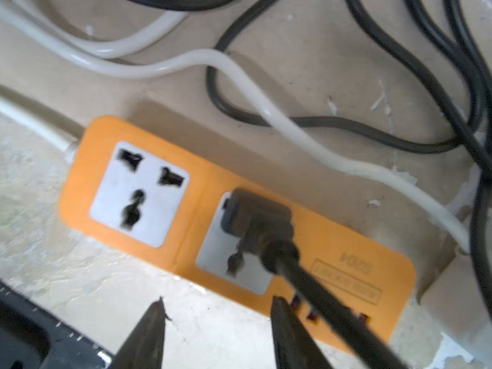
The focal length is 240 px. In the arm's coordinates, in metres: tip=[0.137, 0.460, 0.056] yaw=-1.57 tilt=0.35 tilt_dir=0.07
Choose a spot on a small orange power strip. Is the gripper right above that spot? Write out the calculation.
Small orange power strip: pixel (145, 195)
Spot straight below the gripper: (218, 293)
Gap right in the image ≈ -0.032 m
Gap up in the image ≈ 0.042 m
Image right, in the arm's axes = (cos(yaw), sin(yaw)) = (cos(-1.57), sin(-1.57)) = (0.001, -1.000)
Image up, in the arm's axes = (-sin(yaw), cos(yaw)) = (1.000, 0.001)
Move = gap right * image right + gap up * image up = -0.032 * (0.001, -1.000) + 0.042 * (1.000, 0.001) = (0.042, 0.032) m
Target = tip + move = (0.137, 0.460) + (0.042, 0.032) = (0.179, 0.492) m
Distance to move = sqrt(0.042^2 + 0.032^2) = 0.053 m
Lined up (within 0.02 m)? 0.053 >= 0.02, so no
